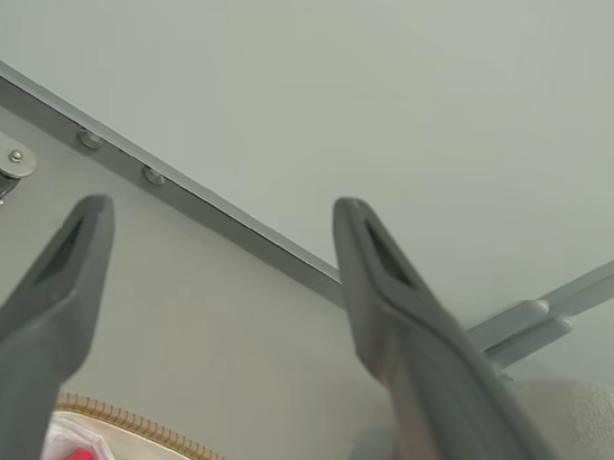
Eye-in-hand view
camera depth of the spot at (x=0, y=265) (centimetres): 54.2
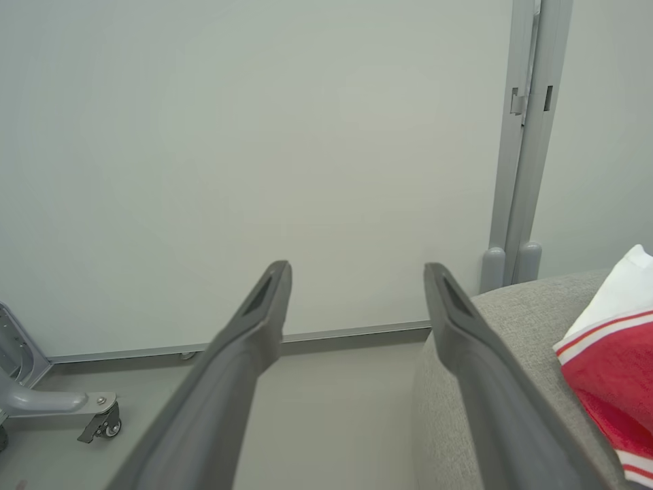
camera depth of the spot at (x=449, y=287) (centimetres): 9.4
